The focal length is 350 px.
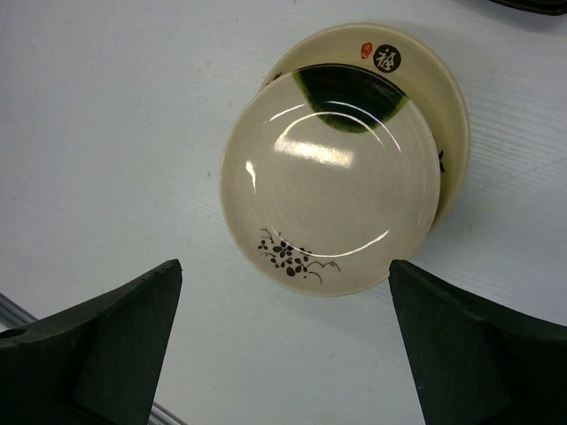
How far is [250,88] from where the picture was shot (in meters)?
0.286

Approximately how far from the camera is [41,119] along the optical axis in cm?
39.6

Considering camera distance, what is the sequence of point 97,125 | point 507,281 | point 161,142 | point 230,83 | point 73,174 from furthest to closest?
1. point 73,174
2. point 97,125
3. point 161,142
4. point 230,83
5. point 507,281

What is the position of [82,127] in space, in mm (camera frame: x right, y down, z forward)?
(-220, -94, 371)

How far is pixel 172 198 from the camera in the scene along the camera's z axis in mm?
334

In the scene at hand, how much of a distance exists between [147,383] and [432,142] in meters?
0.182

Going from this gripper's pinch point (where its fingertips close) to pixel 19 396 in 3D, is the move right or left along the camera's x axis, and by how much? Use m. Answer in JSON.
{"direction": "left", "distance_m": 0.045}

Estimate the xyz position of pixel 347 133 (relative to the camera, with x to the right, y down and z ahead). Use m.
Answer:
(0.040, -0.055, 0.233)

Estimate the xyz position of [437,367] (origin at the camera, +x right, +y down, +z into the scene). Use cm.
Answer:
(4.4, 4.5, 10.2)

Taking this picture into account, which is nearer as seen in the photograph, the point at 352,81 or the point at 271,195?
the point at 352,81

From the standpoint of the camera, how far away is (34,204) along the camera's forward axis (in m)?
0.423

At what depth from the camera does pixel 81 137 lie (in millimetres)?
373

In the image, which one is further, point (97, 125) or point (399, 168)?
point (97, 125)

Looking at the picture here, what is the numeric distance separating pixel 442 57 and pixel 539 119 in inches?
2.78

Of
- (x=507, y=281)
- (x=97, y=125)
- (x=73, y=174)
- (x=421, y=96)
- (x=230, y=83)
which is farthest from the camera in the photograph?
(x=73, y=174)

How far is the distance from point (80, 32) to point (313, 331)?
14.77 inches

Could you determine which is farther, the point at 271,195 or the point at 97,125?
the point at 97,125

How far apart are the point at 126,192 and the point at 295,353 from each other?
23.2cm

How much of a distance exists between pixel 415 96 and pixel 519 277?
0.136m

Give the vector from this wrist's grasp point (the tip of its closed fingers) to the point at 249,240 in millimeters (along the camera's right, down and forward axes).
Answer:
(-26, -5, 106)

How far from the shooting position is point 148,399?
4.50 inches

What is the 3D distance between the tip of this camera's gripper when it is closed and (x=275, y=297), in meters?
0.161

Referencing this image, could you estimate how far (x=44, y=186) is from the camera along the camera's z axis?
0.410m

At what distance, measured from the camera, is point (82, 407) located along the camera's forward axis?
0.257ft

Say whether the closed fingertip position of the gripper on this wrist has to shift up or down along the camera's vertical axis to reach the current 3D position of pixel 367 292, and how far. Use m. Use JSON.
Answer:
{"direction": "down", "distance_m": 0.037}

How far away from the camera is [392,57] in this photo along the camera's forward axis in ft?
0.678

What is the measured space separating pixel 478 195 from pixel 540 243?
0.047 meters
